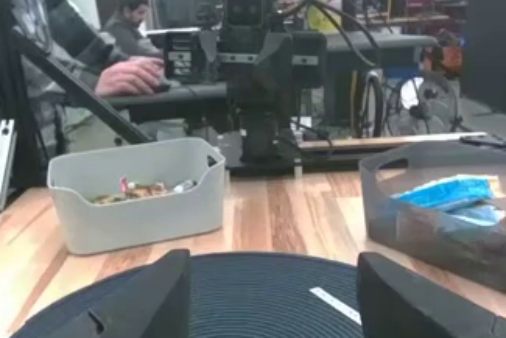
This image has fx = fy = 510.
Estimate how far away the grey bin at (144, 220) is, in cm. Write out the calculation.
True span ≈ 18.1 cm
Edges: (56, 207), (224, 183)
Span in the image = sqrt((224 - 56)^2 + (207 - 183)^2) = 170 px
Distance = focal length * true span / span in the image = 510 * 18.1 / 170 = 54.3 cm
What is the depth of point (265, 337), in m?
0.39
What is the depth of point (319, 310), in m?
0.42
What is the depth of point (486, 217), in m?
0.49
